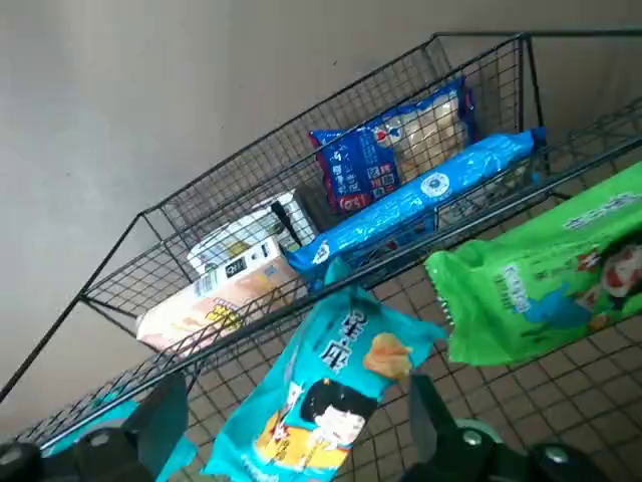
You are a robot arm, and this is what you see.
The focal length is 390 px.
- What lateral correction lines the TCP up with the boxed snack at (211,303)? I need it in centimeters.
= left by 9.1
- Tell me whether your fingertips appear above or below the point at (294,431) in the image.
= above
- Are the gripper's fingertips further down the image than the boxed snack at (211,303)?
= yes
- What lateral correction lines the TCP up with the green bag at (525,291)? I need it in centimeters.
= right by 8.1
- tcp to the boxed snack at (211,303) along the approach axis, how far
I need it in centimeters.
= 18.7
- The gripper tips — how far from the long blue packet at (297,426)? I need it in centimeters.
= 1.8
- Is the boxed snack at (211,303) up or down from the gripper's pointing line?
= down
